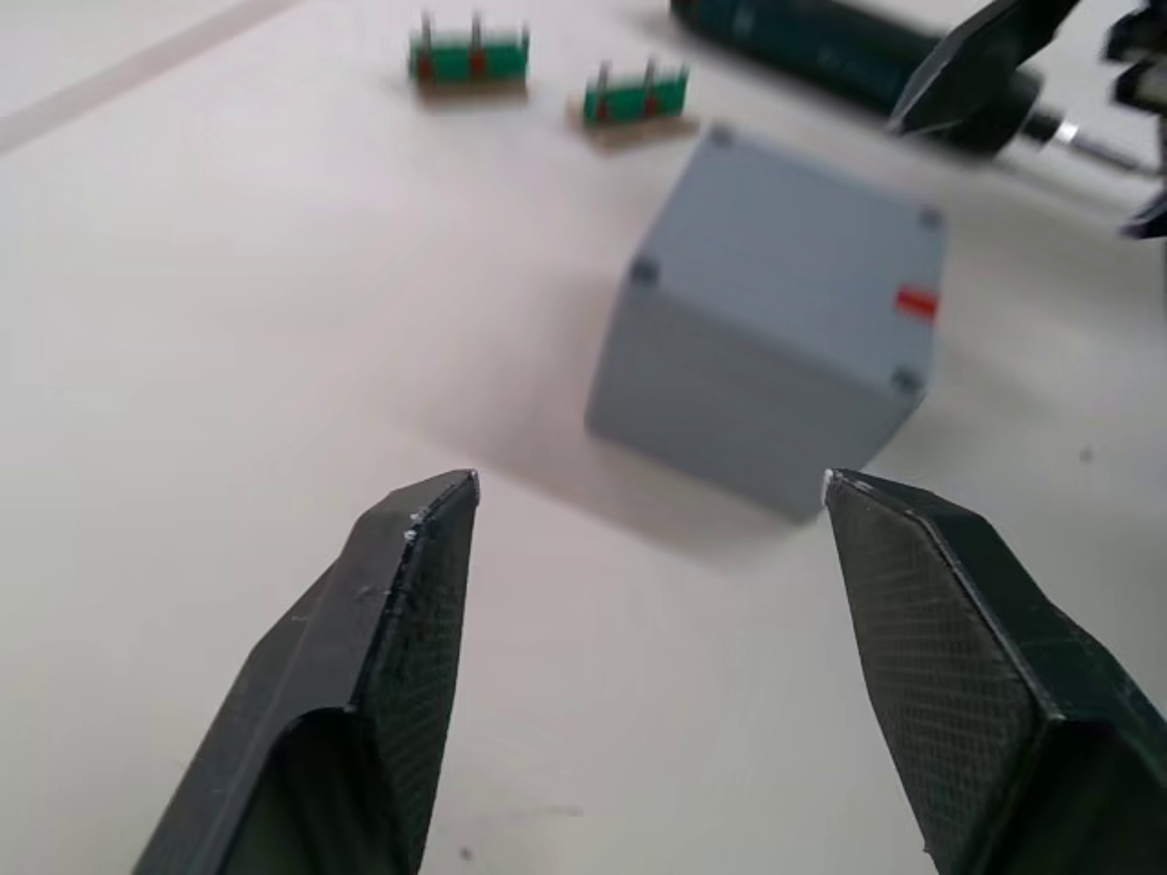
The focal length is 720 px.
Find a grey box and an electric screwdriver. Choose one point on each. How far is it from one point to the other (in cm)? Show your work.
Grey box: pixel (768, 356), depth ~ 15.8 cm
Electric screwdriver: pixel (857, 53), depth ~ 32.4 cm
Offset across the image ~ 17.6 cm
Depth offset = 32.4 - 15.8 = 16.6 cm
Distance = sqrt(offset across the image**2 + depth offset**2) = sqrt(17.6**2 + 16.6**2) = 24.2 cm
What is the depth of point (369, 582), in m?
0.06
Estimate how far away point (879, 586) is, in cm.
8.3
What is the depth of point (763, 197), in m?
0.19
